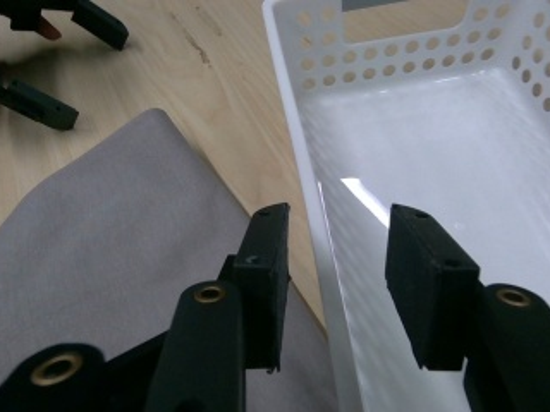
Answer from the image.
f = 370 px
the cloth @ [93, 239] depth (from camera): 19.7 cm
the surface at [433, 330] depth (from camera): 6.7 cm
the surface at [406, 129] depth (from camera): 22.5 cm
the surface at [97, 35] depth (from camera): 32.3 cm
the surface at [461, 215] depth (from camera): 18.8 cm
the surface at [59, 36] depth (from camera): 32.7 cm
